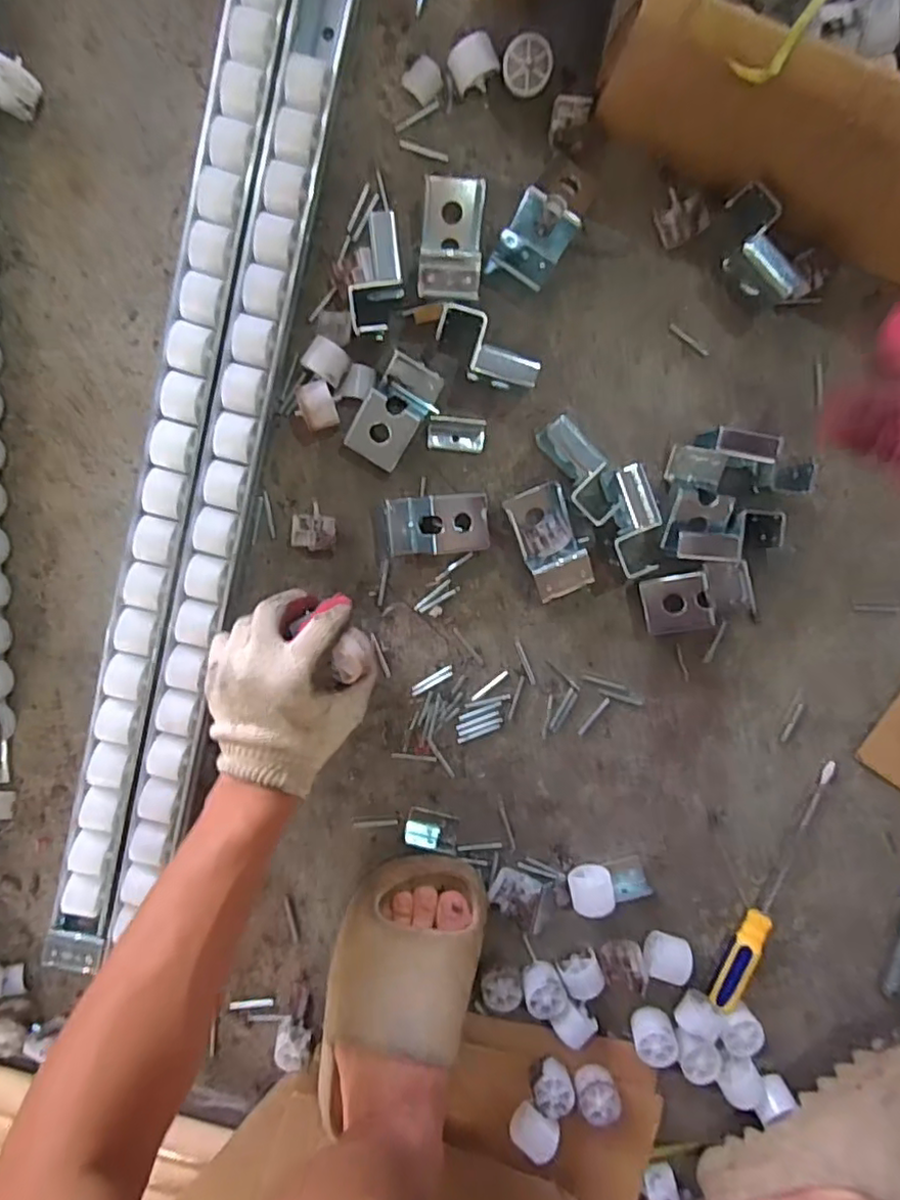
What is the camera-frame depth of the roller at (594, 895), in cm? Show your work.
Opposite edges: (591, 863), (591, 920)
Real span across the line of sight: about 4.7 cm
Span in pixels = 920 - 863 = 57 px
Focal length: about 630 px
Depth = focal length * real span / span in pixels = 630 * 4.7 / 57 = 51.9 cm
